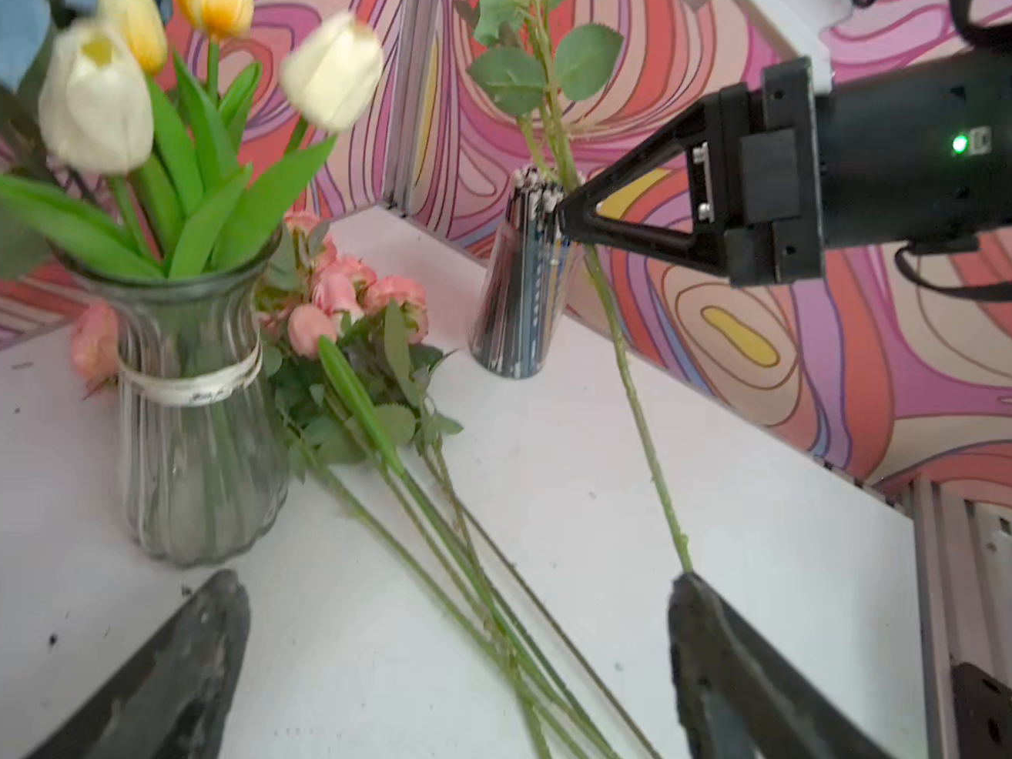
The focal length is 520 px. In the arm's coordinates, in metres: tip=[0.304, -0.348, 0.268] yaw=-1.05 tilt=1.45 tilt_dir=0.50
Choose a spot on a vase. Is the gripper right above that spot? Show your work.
Vase: at (194, 429)
Where the gripper would land: below the picture
Offset right in the picture ≈ -0.117 m
Offset up in the picture ≈ 0.152 m
Picture right, in the arm's axes = (cos(yaw), sin(yaw)) = (cos(-1.05), sin(-1.05)) = (0.498, -0.867)
Picture up, in the arm's axes = (-sin(yaw), cos(yaw)) = (0.867, 0.498)
Move = offset right · picture right + offset up · picture up = -0.117 · (0.498, -0.867) + 0.152 · (0.867, 0.498) = (0.074, 0.177) m
New position = tip + move = (0.304, -0.348) + (0.074, 0.177) = (0.378, -0.171) m
Length of the move = √(0.074² + 0.177²) = 0.192 m
Lined up (within 0.02 m)? 0.192 ≥ 0.02, so no
